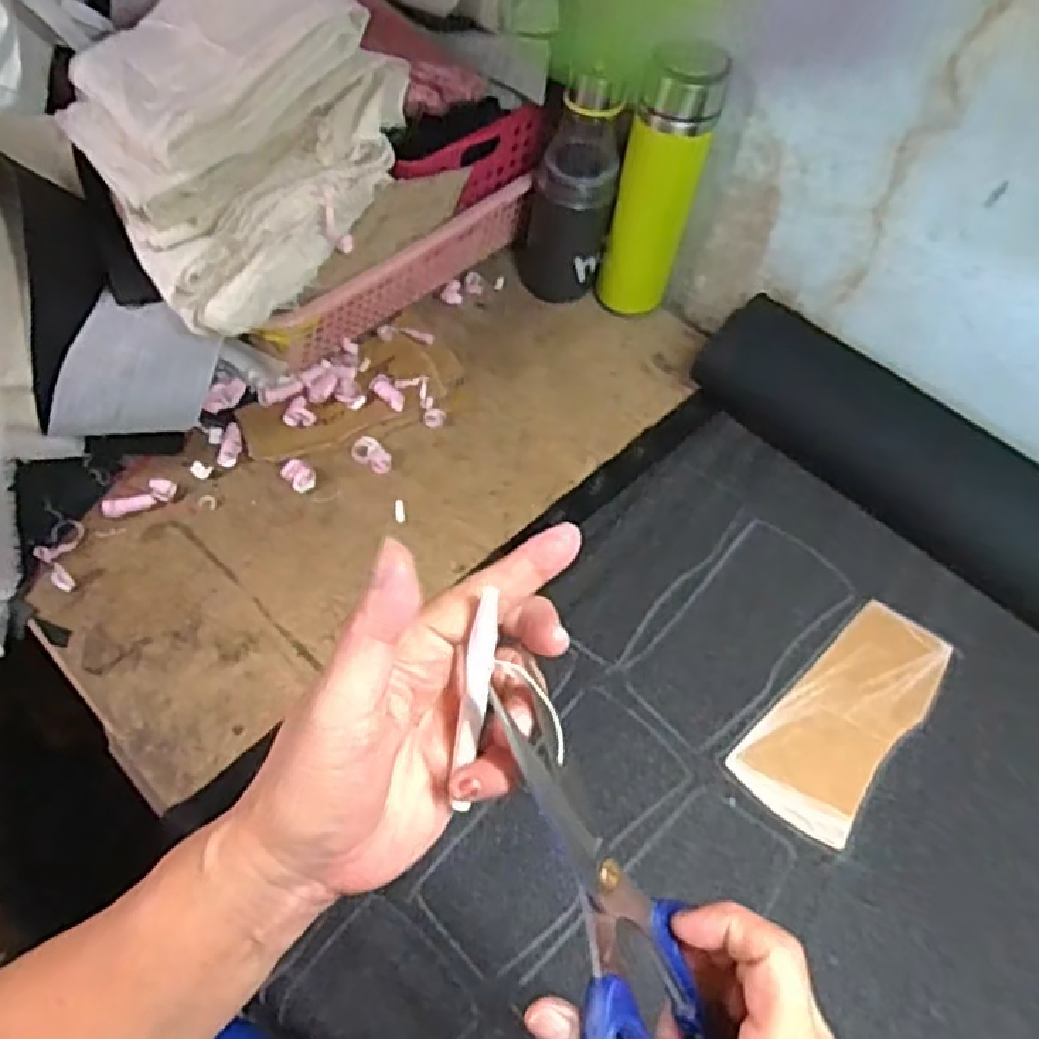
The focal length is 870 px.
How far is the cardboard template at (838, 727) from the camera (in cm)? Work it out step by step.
Endpoints: (902, 615), (774, 816)
Actual size ≈ 16.6 cm
Apparent size = √((902 - 774)² + (816 - 615)²) = 238 px
Distance = focal length · actual size / apparent size = 870 · 16.6 / 238 = 60.7 cm
